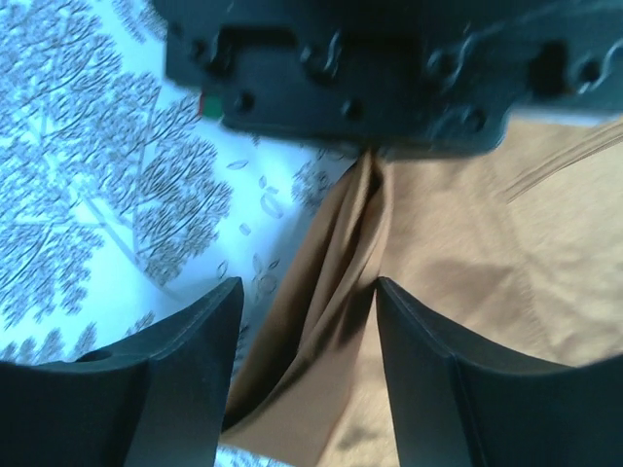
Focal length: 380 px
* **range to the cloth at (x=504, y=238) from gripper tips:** 10 cm
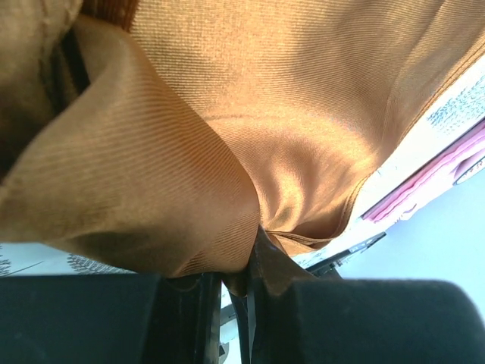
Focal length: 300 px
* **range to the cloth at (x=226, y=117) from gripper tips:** 6 cm
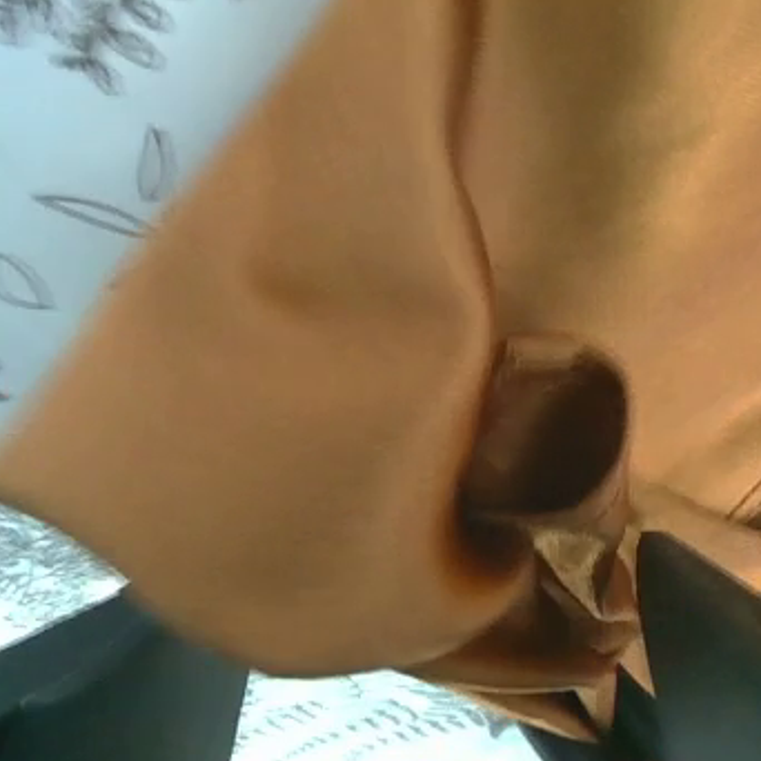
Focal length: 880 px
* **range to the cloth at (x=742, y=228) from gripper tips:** 7 cm
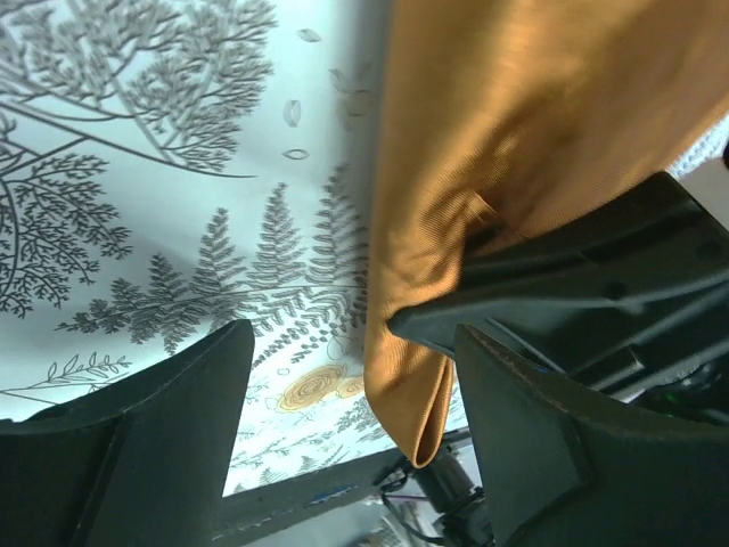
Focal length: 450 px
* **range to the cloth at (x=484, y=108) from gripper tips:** 8 cm
